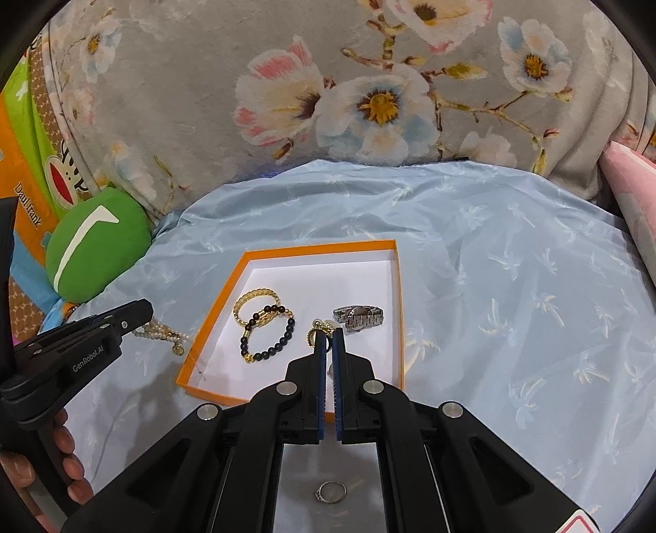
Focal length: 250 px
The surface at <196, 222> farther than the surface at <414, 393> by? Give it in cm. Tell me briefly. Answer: Around 29.2 centimetres, I think.
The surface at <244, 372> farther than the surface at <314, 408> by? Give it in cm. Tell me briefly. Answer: Around 16.0 centimetres, I think.
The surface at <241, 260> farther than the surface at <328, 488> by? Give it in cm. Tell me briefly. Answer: Around 19.3 centimetres, I think.
